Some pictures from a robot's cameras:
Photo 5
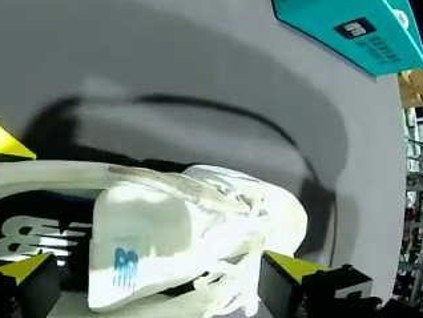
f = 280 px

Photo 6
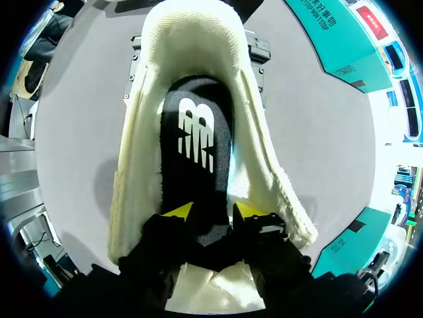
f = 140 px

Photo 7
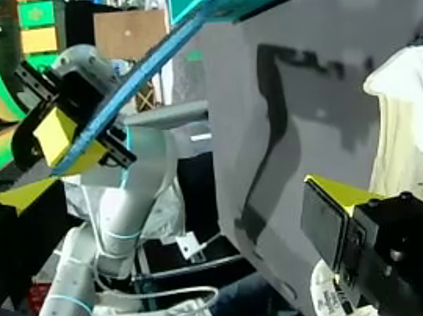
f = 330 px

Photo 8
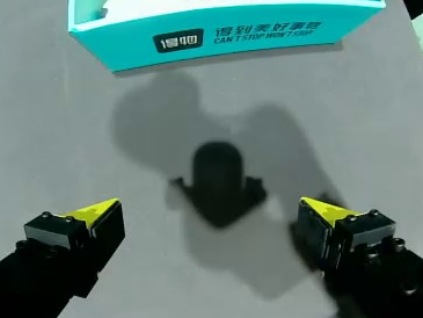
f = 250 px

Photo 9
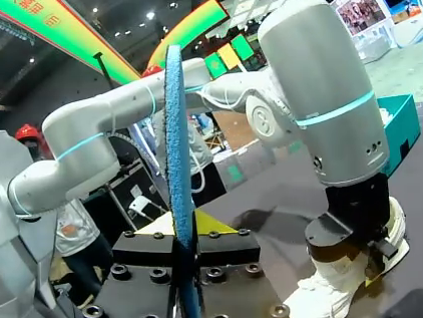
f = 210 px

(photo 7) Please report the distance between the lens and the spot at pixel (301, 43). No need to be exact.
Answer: 47 cm
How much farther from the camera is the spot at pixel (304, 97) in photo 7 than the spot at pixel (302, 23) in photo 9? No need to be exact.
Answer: 35 cm
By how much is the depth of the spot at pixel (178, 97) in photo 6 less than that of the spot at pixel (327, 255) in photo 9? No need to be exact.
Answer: 10 cm
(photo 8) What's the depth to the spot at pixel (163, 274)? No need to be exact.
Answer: 34 cm
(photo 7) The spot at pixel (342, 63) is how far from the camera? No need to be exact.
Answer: 40 cm
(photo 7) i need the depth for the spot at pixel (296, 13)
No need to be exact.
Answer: 46 cm
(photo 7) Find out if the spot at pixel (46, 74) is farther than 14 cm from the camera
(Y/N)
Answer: Y
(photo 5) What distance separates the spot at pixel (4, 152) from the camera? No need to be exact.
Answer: 13 cm
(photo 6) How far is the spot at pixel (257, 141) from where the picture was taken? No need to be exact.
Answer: 7 cm
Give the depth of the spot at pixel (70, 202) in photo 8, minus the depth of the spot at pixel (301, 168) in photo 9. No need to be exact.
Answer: -53 cm
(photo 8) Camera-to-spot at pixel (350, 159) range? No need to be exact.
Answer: 36 cm
